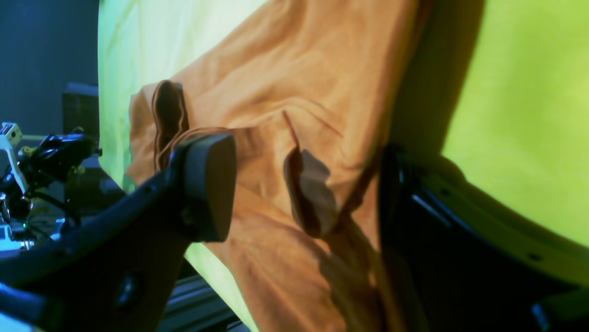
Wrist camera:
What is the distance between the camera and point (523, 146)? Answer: Point (523, 146) sits about 3.0 in away.
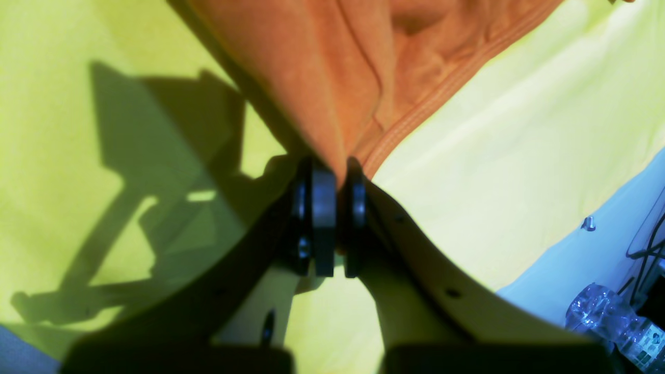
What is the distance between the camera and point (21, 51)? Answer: Point (21, 51) sits about 3.2 in away.
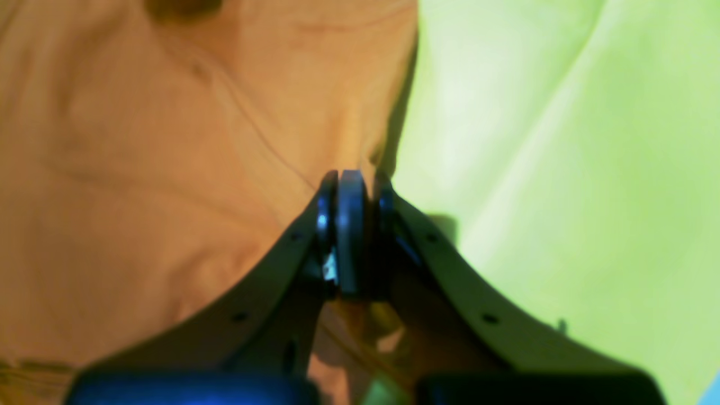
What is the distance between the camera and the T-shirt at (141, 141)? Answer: The T-shirt at (141, 141) sits about 5.7 in away.
